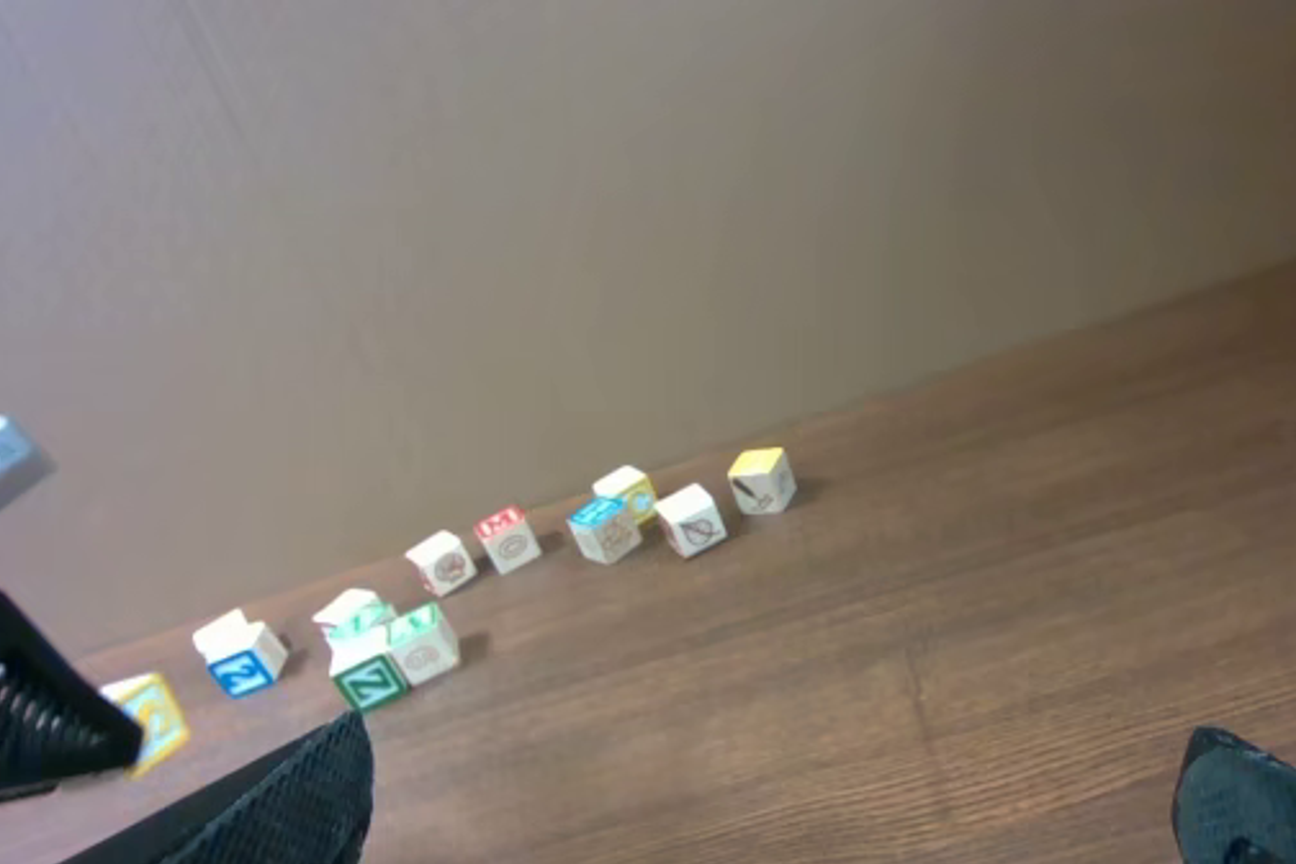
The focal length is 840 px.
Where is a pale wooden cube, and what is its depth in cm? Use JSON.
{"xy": [693, 525], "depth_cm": 50.6}
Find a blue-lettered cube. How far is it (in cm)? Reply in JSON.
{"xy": [243, 651], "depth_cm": 51.8}
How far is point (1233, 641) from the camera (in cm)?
32.8
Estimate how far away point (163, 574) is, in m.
0.64
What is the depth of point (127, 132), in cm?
51.1
